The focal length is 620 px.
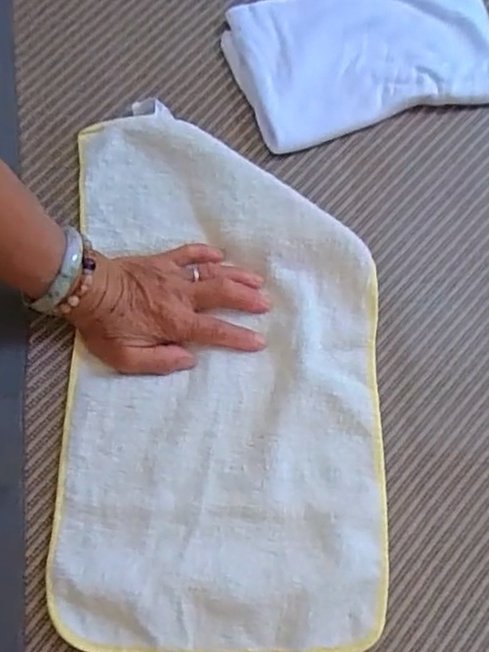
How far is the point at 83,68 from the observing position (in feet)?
1.967

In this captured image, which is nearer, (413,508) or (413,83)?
(413,508)

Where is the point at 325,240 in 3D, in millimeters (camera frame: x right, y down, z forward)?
(69, -71, 545)

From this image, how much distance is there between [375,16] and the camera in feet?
2.065

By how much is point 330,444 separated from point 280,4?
423 millimetres

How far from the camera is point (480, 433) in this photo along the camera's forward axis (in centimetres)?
51.9

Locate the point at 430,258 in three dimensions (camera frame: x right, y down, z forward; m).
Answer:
(0.166, -0.058, 0.575)

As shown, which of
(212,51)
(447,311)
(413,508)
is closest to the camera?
(413,508)

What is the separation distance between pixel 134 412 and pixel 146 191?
20.2 centimetres

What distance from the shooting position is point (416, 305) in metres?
0.558

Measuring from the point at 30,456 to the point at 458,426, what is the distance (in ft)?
1.143

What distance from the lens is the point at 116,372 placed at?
504 millimetres

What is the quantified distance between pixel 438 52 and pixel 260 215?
9.64 inches

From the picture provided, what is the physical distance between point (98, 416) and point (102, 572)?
4.71 inches

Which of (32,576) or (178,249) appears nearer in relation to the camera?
(32,576)

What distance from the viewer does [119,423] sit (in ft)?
1.608

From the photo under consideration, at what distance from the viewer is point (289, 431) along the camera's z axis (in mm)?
494

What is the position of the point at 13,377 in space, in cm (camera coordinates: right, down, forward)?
(-18.7, 4.2, 49.2)

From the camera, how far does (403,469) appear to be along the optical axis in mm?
503

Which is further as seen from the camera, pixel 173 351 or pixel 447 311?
pixel 447 311

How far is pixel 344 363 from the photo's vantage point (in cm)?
52.2

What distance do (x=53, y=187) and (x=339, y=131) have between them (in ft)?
0.872

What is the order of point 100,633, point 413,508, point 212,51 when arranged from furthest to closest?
point 212,51
point 413,508
point 100,633
